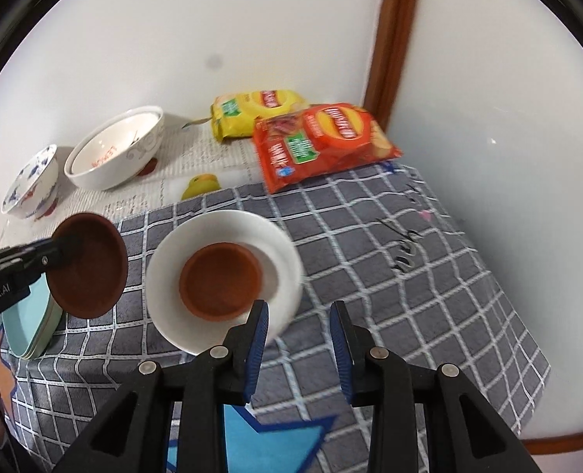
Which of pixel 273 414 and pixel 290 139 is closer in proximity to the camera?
pixel 273 414

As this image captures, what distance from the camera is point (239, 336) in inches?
3.35

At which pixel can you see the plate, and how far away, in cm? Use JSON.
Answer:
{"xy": [282, 254], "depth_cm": 19.0}

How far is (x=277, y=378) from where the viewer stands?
175 millimetres

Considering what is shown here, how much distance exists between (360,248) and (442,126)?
0.33 meters

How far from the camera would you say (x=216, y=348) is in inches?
3.02

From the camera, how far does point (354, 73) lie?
442mm

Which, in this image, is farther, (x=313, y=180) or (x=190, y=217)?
(x=313, y=180)

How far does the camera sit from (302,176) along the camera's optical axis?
0.28 m

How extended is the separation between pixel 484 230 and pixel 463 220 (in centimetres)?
5.3

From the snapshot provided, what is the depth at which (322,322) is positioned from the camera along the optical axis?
7.69 inches

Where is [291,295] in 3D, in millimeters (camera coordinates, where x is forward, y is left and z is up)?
(165, 0, -42)

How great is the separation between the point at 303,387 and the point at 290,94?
0.44 metres

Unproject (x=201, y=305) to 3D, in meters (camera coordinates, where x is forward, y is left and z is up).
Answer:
(0.179, 0.074, -0.056)

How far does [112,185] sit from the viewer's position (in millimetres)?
280

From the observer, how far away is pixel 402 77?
400 millimetres

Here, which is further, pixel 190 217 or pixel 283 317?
pixel 190 217

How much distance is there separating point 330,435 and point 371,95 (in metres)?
0.62
